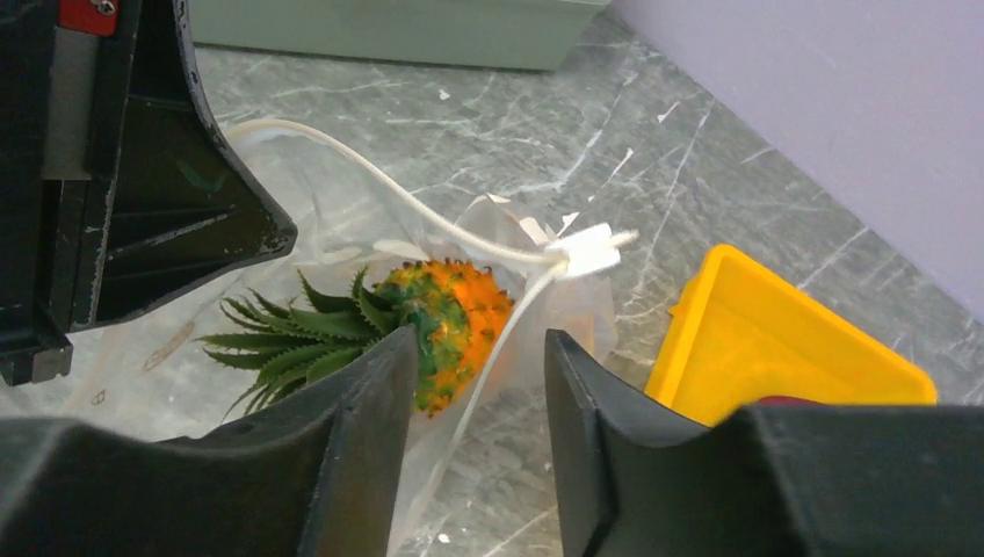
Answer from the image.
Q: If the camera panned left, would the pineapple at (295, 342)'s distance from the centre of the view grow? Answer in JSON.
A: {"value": "no"}
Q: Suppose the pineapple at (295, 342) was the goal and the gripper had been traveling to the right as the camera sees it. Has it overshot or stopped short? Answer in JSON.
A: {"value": "overshot"}
